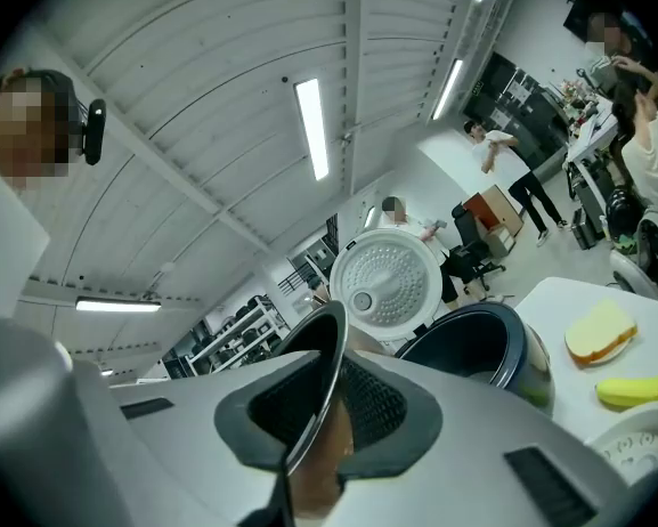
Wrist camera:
### Please report the distance between the lens and the point at (419,186). In m, please. Roughly is fine.
3.2 m

### How far from the camera would you say the point at (257,210) is in m? Roughly is fine.
2.4 m

### What's the camera depth reading for the point at (210,194) in m? Roughly is fine.
1.7 m

### In this picture, how far from the camera is the point at (269,192) in m? Roughly is fine.
2.3 m

### From the point at (205,277), how far is the point at (210,194) in m? Roughly is fine.
1.8 m

